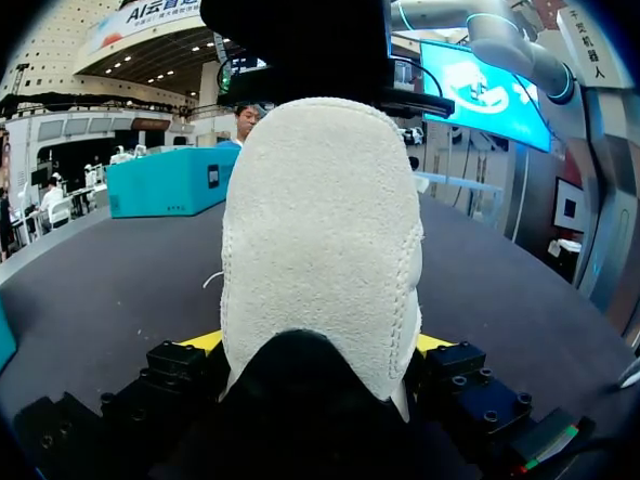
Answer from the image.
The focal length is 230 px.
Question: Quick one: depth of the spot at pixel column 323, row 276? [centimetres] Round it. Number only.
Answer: 7

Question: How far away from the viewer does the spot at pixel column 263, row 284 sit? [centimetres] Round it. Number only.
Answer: 7

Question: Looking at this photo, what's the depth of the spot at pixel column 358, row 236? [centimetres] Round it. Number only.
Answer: 7

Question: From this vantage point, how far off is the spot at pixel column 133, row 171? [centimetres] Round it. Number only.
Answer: 37

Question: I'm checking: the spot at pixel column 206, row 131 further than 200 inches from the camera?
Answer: Yes

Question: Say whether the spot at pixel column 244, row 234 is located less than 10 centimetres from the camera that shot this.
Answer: Yes

